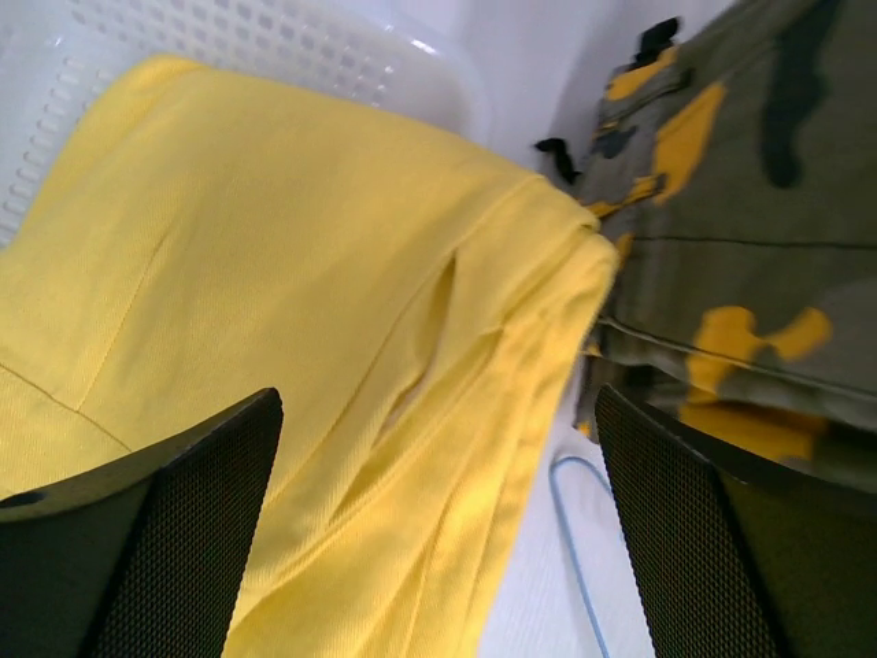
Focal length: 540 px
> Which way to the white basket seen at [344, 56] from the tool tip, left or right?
Measured against the claw, the white basket seen at [344, 56] lies left.
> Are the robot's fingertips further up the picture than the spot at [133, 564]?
Yes.
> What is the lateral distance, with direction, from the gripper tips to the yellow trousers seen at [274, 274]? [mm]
The left/right displacement of the yellow trousers seen at [274, 274] relative to the tool tip is 67 millimetres to the left.
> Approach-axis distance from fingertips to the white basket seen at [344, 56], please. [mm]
The forward distance from the fingertips along the gripper's pointing direction to the white basket seen at [344, 56] is 175 millimetres.
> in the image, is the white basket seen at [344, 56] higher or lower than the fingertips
The white basket seen at [344, 56] is higher in the image.
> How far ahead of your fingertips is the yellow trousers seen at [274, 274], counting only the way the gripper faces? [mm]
The remaining forward travel before the fingers are even with the yellow trousers seen at [274, 274] is 78 millimetres.
